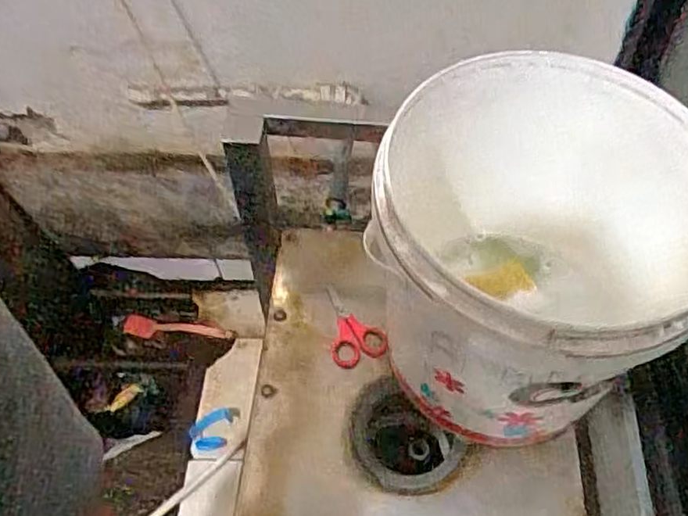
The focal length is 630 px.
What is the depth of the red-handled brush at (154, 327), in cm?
161.8
